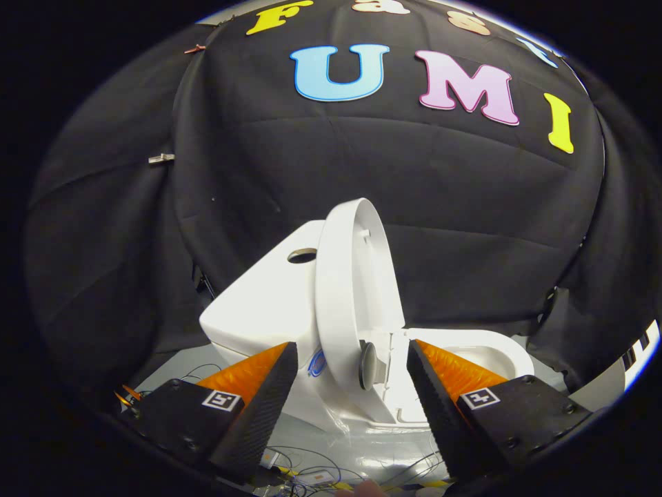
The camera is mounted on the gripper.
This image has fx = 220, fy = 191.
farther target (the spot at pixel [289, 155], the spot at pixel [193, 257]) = The spot at pixel [193, 257].
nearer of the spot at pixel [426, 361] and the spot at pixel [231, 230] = The spot at pixel [426, 361].
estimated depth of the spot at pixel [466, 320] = 924 mm.
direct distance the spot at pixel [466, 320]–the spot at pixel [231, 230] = 1254 mm.
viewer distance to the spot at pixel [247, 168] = 786 mm.
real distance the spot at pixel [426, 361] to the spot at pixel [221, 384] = 120 mm.
